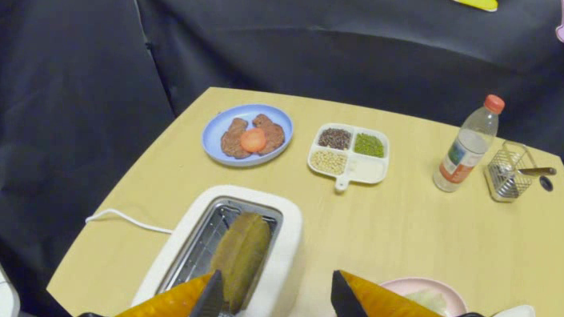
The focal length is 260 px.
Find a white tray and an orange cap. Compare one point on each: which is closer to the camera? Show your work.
White tray: pixel (363, 167), depth ~ 47.9 cm
Orange cap: pixel (494, 103), depth ~ 28.4 cm
Comparison: 28.4 < 47.9
Closer: orange cap
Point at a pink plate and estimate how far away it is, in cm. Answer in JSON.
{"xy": [406, 285], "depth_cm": 29.9}
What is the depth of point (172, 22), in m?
0.637
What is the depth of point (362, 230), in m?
0.399
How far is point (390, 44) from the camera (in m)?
0.582
